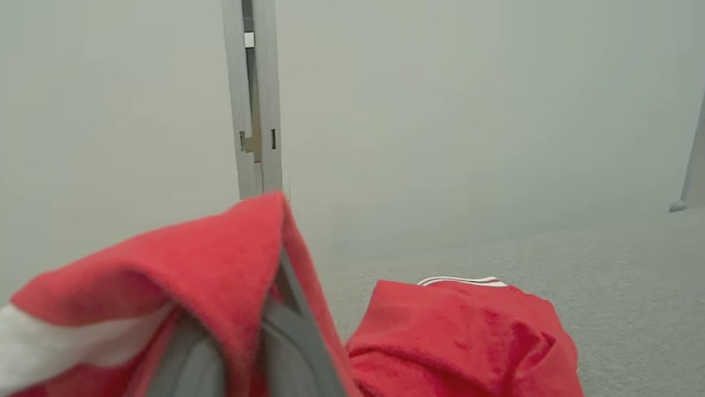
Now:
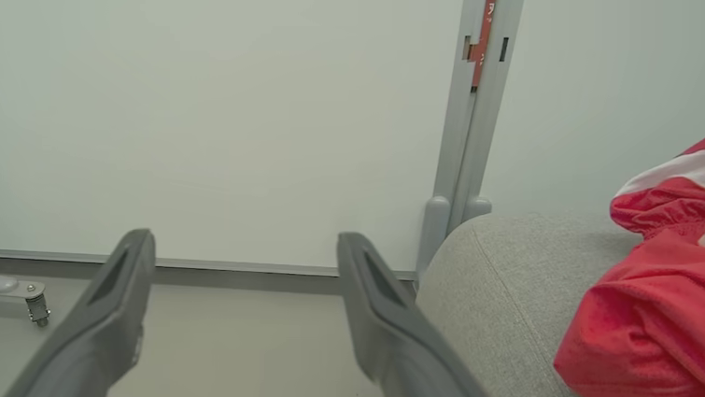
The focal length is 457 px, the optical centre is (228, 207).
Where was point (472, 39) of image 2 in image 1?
[246, 134]
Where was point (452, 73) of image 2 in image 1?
[236, 162]
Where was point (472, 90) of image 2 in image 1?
[257, 174]
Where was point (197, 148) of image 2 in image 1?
[7, 267]
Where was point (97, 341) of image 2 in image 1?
on the gripper
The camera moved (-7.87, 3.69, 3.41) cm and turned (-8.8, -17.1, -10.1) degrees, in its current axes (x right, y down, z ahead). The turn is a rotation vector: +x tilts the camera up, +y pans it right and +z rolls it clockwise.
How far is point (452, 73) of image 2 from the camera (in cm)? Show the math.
Same point in image 1: (236, 162)
Lens distortion: small
Corrected for the turn = (236, 162) rotated by (8.8, 17.1, 10.1) degrees = (394, 100)
Parallax in x = 394 − 452 = -58 px
Pixels from centre = 394 − 228 = 166 px
Depth = (focal length × move right − pixels from centre × move ahead) / parallax = (457 × (-7.87) − 166 × 3.41) / (-58) = (-3596.59 − 566.06) / (-58) = -4162.65 / (-58) = 71.8 cm
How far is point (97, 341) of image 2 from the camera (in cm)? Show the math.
Same point in image 1: it moves with the camera, so can't triangulate
Depth ≈ 7.9 cm
